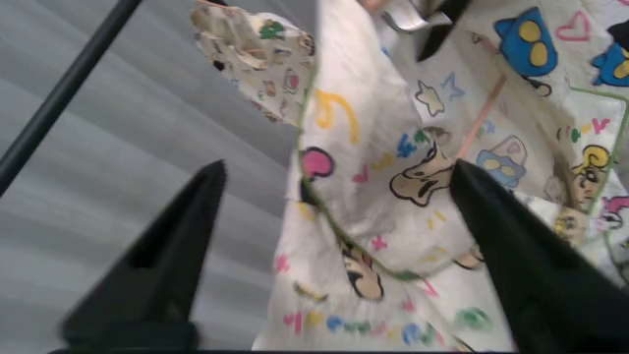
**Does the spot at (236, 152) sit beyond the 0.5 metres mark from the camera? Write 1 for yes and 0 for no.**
1

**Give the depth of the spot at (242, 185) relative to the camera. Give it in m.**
About 1.30 metres from the camera.

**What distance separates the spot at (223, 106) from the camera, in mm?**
Its depth is about 1211 millimetres.

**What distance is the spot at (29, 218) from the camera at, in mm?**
Maybe 876 millimetres.

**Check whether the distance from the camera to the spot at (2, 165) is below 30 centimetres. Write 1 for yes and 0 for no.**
0

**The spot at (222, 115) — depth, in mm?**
Around 1211 millimetres.

